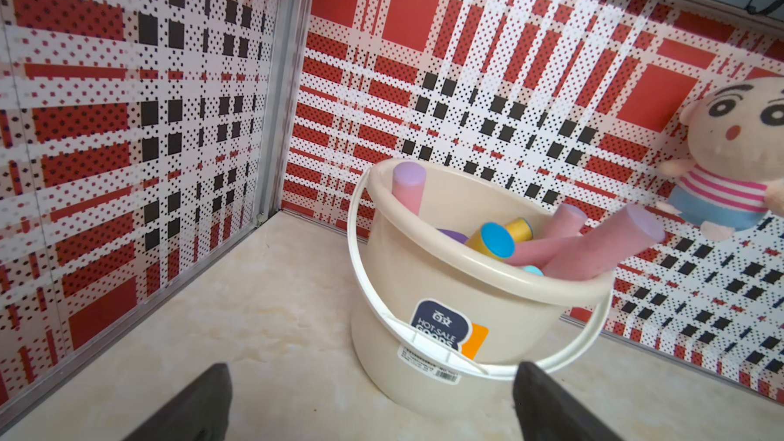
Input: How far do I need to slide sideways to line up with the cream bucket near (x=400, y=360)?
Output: 2.5 centimeters right
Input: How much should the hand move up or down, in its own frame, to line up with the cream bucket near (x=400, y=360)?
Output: 12.7 centimeters down
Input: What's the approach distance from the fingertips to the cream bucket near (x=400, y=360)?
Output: 10.4 centimeters
